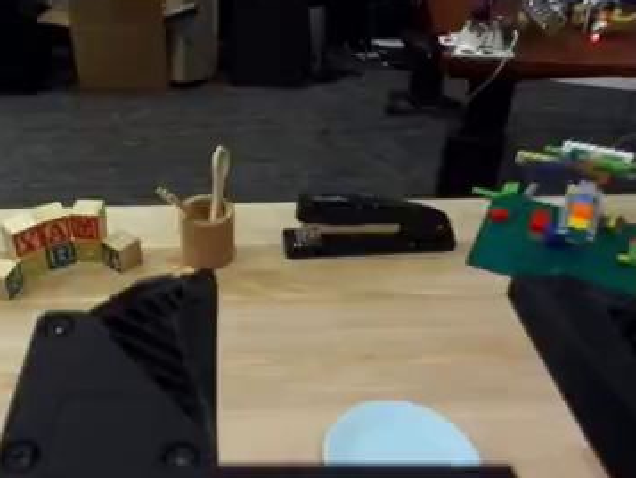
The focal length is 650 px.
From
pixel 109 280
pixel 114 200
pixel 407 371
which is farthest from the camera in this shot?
pixel 114 200

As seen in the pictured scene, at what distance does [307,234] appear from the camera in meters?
0.715

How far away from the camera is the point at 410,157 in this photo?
111.06 inches

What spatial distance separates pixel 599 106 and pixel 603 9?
66.94 inches

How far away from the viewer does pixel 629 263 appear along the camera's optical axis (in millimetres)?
721

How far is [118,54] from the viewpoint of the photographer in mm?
3103

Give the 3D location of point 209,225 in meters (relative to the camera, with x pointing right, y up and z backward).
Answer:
(-0.110, 0.014, -0.648)

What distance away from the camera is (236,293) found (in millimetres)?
649

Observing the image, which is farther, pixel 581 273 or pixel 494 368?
pixel 581 273

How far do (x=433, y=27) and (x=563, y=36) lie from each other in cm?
30.5

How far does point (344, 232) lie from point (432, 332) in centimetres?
15.3

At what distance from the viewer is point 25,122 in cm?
290.6

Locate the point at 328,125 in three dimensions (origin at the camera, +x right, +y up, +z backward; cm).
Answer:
(4.4, 52.2, -303.7)

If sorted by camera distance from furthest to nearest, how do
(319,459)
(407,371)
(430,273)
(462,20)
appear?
(462,20) → (430,273) → (407,371) → (319,459)

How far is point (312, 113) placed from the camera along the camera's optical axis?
3.137 m

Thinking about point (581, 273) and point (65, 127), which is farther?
point (65, 127)

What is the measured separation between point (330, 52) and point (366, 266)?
3.297 m

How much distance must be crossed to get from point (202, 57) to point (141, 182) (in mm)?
1028

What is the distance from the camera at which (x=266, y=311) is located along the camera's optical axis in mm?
631

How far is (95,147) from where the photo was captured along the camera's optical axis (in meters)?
2.745

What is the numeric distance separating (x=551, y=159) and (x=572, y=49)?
1016mm

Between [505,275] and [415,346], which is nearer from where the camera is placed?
[415,346]

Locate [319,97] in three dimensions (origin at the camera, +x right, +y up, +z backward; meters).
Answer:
(0.003, 0.707, -3.278)
